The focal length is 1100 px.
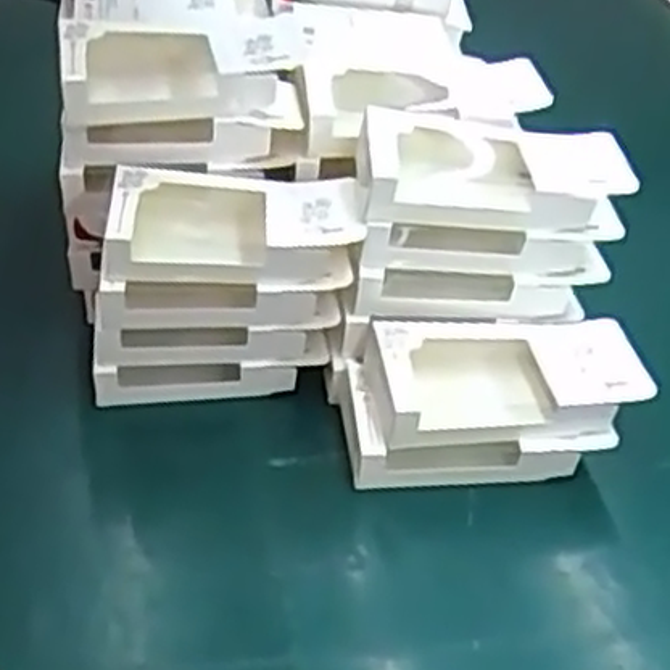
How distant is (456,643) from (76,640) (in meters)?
0.248

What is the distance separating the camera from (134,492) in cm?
85.7

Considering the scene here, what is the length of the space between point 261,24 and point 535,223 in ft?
0.919

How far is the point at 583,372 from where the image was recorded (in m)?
0.841

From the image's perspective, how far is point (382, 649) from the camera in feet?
2.346

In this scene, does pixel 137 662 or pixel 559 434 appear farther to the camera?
pixel 559 434

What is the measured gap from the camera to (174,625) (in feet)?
2.366

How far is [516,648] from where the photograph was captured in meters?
0.726

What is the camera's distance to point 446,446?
0.811m

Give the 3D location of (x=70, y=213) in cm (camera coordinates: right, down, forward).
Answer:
(-21.8, -10.0, 89.1)

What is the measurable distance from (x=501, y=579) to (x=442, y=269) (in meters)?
0.230

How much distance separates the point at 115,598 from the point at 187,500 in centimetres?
11.5

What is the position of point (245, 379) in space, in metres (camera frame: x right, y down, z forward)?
(-0.073, 0.036, 0.887)

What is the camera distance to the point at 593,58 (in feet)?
3.044

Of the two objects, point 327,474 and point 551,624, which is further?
point 327,474

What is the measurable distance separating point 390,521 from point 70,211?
0.360 metres

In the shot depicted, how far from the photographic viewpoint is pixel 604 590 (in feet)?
2.528

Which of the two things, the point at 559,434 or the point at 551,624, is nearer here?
the point at 551,624

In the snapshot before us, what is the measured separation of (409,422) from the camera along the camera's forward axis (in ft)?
2.611

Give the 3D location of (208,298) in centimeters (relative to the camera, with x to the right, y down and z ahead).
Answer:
(-9.5, -2.7, 81.5)

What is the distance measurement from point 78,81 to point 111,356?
21.0 cm
